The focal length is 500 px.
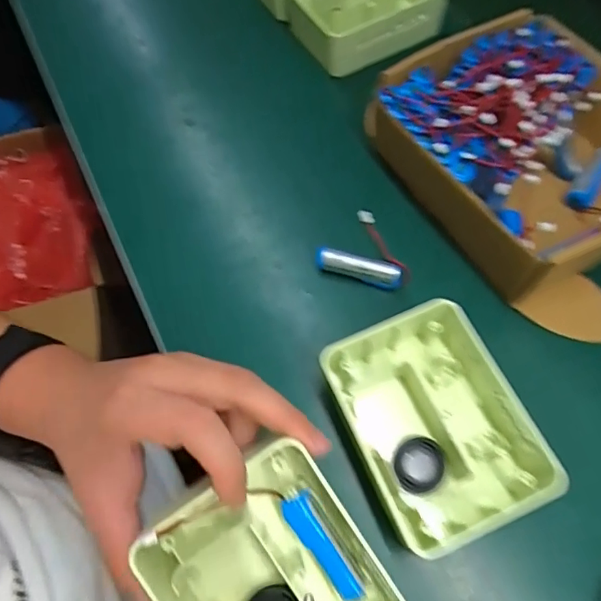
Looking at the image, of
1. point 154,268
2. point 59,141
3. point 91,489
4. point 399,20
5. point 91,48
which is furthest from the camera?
point 154,268

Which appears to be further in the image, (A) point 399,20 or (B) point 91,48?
(B) point 91,48

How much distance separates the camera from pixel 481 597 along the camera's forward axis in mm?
318

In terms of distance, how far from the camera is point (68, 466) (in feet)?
1.011

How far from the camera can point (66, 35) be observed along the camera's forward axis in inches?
32.42

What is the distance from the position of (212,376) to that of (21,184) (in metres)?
0.876

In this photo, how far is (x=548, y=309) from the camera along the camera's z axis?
0.395 metres

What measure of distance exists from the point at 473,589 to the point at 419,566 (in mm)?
36

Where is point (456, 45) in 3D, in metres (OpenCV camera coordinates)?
(0.137, -0.222, 0.435)

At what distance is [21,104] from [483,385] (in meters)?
1.142

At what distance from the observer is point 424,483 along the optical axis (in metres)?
0.339

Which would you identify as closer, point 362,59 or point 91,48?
point 362,59

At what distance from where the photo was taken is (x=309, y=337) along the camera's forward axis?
40.9cm

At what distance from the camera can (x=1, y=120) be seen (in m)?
1.134

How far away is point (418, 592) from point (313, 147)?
62.3 centimetres

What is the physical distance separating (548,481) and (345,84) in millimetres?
436

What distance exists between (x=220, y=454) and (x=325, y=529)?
86mm

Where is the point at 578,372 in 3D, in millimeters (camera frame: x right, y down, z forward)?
(215, 56, 380)

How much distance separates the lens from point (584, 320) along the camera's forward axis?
0.386 metres

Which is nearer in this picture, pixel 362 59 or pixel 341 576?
pixel 341 576

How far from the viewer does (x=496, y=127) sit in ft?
1.218

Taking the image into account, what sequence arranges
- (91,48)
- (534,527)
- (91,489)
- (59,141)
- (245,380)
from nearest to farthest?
(245,380)
(91,489)
(534,527)
(91,48)
(59,141)

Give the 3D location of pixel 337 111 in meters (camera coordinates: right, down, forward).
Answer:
(0.044, -0.221, 0.588)
